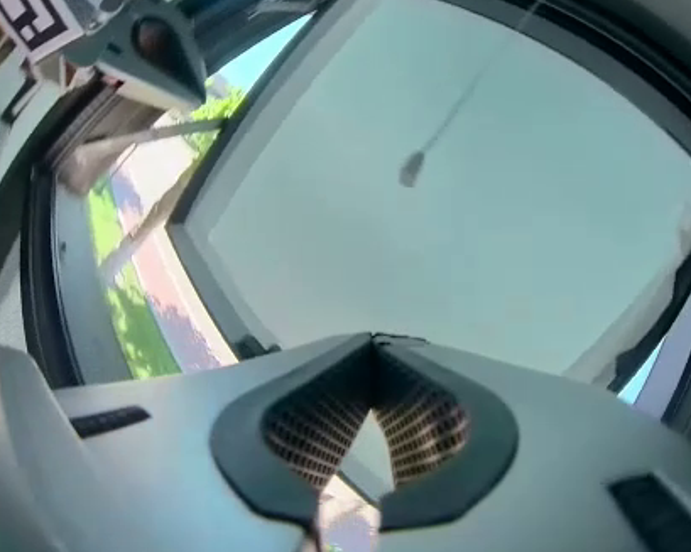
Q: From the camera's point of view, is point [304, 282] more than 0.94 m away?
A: nope
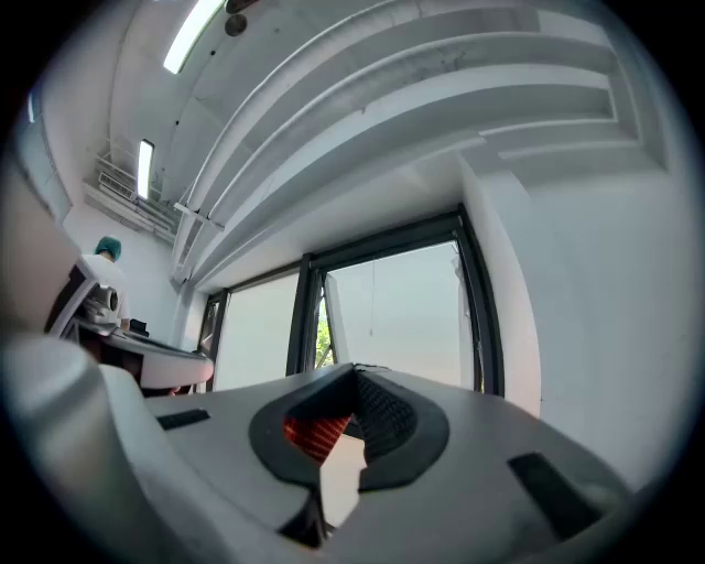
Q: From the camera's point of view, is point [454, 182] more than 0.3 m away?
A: yep
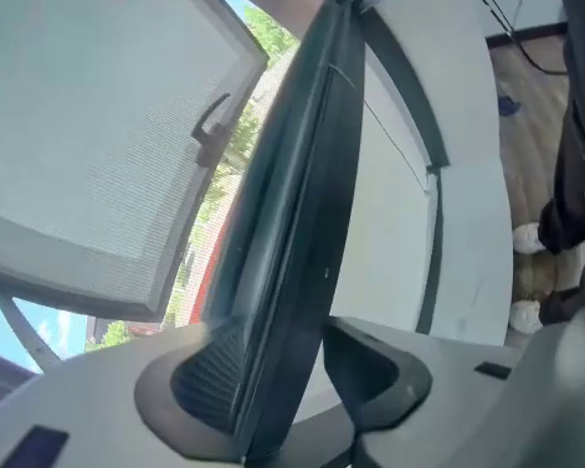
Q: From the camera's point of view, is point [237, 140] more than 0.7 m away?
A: nope
